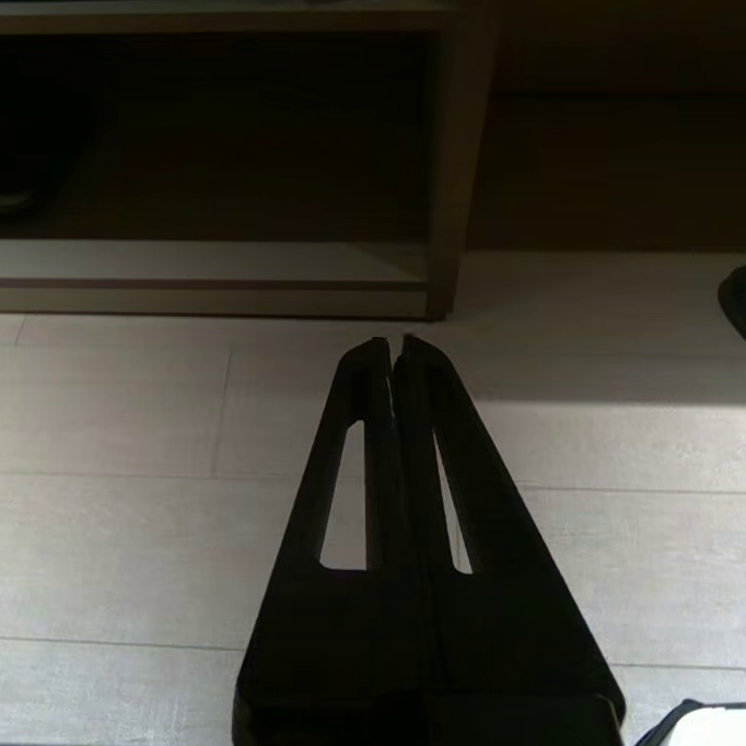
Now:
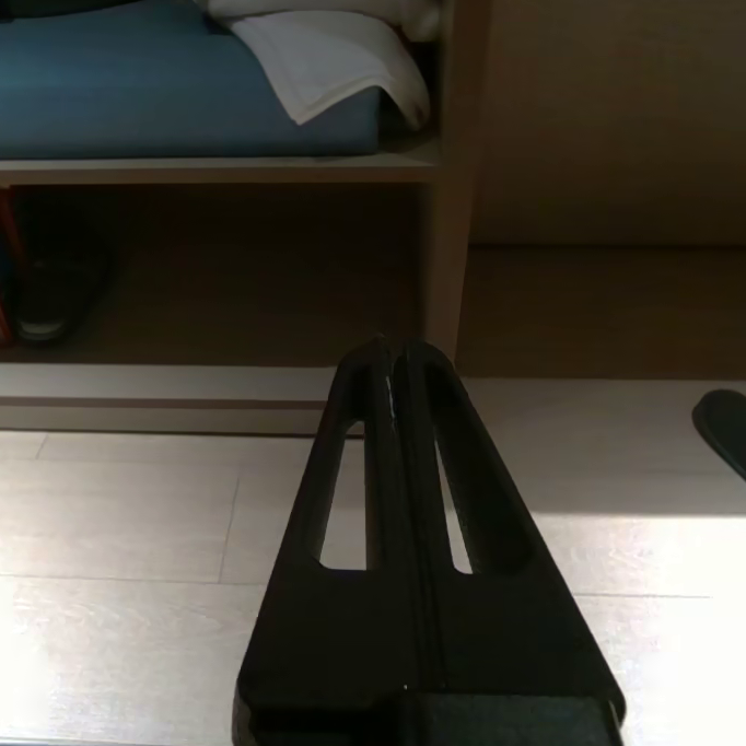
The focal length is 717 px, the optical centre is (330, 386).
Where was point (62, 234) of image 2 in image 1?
[22, 86]
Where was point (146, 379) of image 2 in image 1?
[125, 256]
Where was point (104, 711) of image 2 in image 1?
[101, 611]
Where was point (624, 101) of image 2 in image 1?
out of view
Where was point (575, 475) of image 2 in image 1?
[590, 360]
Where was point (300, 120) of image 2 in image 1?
out of view
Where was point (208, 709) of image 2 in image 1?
[205, 608]
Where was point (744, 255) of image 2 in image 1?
out of view
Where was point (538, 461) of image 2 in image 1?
[551, 345]
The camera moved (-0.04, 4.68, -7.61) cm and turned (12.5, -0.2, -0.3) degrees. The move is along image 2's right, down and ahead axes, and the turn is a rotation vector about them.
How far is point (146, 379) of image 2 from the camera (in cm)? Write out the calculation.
Same point in image 1: (125, 256)
Lens distortion: small
Corrected for the turn = (125, 256) rotated by (-12.5, 0.2, 0.3) degrees = (131, 413)
Shift in y = 413 − 379 = 34 px
Pixels from centre = 413 − 386 = 27 px
Depth = (focal length × move down − pixels from centre × move ahead) ÷ shift = (717 × 4.68 − 27 × (-7.61)) ÷ 34 = (3355.56 − (-205.47)) ÷ 34 = 3561.03 ÷ 34 = 104.7 cm
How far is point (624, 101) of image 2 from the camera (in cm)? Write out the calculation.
Same point in image 1: out of view, so can't triangulate
Estimated depth ≈ 119.9 cm
